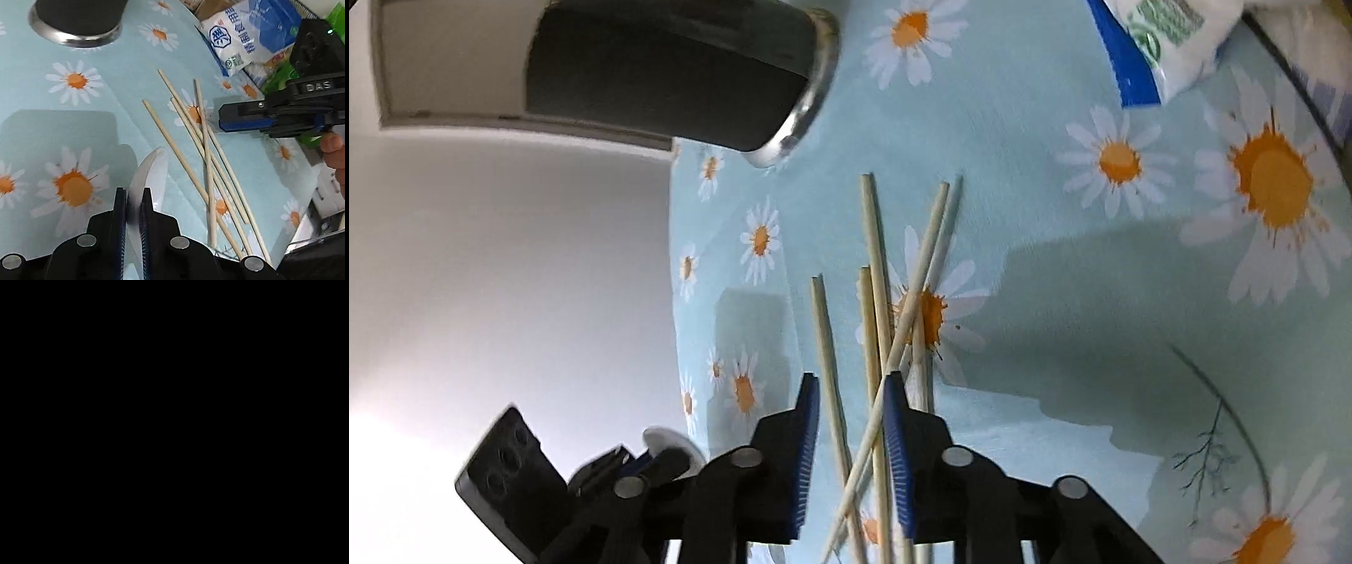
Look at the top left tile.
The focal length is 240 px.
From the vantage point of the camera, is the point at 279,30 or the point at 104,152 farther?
the point at 279,30

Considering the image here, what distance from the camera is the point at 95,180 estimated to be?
174 millimetres

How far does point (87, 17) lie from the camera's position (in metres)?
0.21

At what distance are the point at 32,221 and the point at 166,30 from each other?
30.2cm

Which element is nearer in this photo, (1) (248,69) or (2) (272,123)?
(2) (272,123)

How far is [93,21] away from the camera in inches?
8.66

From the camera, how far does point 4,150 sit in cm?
14.6

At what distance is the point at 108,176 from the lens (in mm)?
180

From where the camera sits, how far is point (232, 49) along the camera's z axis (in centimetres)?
33.9

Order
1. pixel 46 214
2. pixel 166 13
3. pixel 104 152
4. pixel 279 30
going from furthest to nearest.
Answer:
pixel 166 13 > pixel 279 30 > pixel 104 152 > pixel 46 214

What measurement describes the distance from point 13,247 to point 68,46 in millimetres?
202

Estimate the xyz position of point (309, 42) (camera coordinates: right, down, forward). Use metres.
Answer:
(0.150, -0.100, 0.210)

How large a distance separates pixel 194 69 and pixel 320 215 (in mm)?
2001

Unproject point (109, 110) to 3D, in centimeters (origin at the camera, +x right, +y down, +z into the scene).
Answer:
(-5.7, -2.7, 21.1)

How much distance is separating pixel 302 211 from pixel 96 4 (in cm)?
35.4

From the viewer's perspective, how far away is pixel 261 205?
250 mm

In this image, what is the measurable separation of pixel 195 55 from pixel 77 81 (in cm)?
18.3

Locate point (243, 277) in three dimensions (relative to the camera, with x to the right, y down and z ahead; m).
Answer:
(0.025, 0.044, 0.066)

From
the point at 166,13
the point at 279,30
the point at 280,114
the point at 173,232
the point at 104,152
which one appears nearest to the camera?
the point at 173,232

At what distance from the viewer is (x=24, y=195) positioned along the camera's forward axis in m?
0.14

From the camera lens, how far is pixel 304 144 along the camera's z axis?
371 millimetres

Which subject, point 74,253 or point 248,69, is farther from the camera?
point 248,69

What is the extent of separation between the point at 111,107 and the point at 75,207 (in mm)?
98
